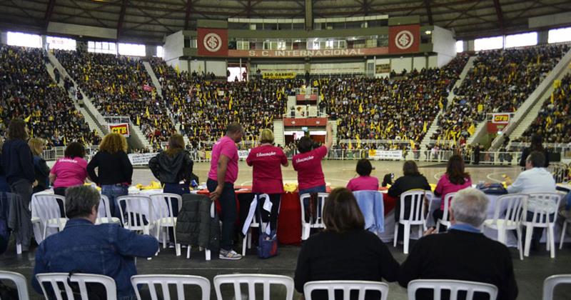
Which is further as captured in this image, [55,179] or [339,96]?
[339,96]

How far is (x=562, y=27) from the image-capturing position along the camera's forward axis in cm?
3409

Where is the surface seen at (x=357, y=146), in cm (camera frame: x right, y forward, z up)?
(483, 2664, 22)

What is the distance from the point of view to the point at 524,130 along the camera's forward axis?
23750mm

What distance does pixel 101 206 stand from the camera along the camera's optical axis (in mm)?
5387

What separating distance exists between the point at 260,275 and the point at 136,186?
5.23 meters

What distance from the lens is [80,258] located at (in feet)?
8.19

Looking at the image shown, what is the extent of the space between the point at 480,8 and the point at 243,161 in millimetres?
25576

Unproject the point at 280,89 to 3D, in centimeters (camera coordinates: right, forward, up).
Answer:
(-48, 3534, 539)

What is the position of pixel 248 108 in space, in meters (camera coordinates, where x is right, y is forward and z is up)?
(-3.00, 32.28, 3.41)

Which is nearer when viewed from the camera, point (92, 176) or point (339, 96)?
point (92, 176)

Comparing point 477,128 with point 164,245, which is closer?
point 164,245

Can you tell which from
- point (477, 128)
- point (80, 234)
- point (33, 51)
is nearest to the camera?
point (80, 234)

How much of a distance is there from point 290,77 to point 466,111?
17844mm

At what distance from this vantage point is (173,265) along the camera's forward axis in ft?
16.2

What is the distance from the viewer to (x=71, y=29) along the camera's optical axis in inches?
1388

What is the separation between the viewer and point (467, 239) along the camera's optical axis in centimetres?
239

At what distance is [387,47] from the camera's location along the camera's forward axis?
37.5 metres

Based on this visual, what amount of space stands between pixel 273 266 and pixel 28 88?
2616 cm

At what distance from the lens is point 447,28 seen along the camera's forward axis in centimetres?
3872

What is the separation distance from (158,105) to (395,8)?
23.0m

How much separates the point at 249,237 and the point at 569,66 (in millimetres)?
29124

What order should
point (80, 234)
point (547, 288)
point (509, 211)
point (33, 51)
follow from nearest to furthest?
point (547, 288) < point (80, 234) < point (509, 211) < point (33, 51)
